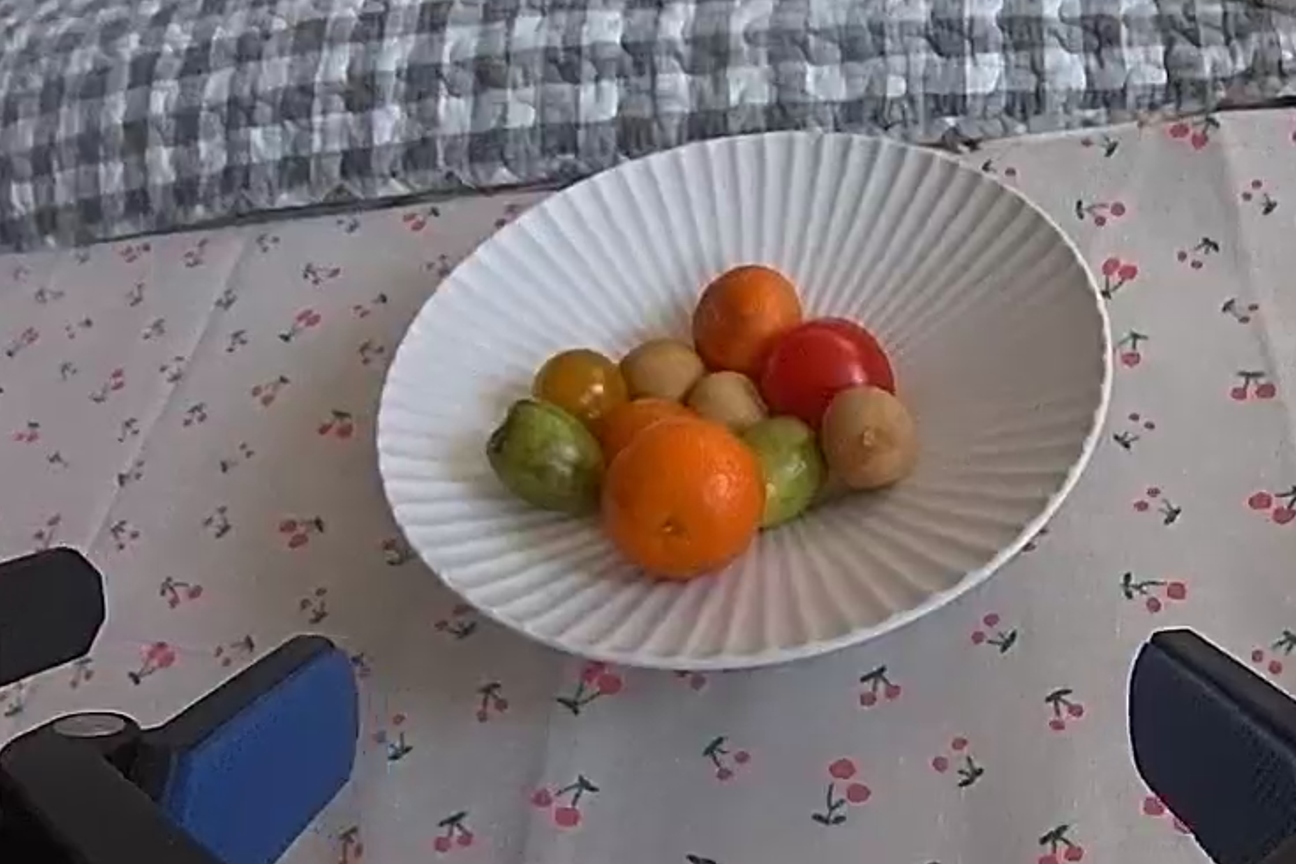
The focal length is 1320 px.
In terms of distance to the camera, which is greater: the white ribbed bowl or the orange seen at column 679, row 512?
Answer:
white ribbed bowl
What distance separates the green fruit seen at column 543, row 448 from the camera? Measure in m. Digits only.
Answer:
0.361
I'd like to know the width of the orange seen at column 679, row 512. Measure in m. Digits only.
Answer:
0.042
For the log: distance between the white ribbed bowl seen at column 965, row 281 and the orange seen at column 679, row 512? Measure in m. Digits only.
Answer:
0.130
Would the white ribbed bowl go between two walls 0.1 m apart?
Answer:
No
